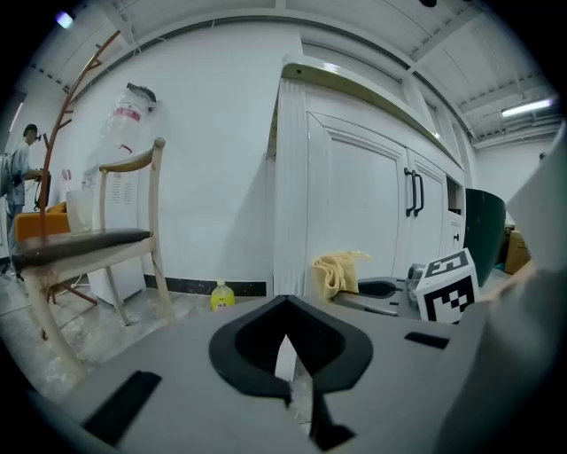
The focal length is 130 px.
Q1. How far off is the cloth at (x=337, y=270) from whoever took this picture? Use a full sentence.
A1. In this image, the depth of the cloth at (x=337, y=270) is roughly 18.0 cm.

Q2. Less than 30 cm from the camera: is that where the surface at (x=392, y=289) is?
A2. yep

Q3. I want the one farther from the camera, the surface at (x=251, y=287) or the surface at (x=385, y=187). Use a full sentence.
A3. Comparing how far the surface at (x=251, y=287) and the surface at (x=385, y=187) are from the camera, the farther is the surface at (x=251, y=287).

